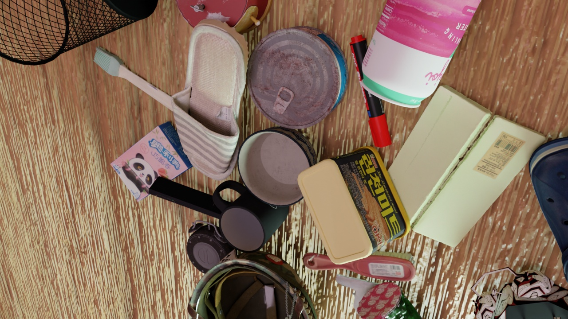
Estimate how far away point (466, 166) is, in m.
0.486
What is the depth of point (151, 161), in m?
0.701
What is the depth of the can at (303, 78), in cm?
54.4
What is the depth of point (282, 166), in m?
0.562
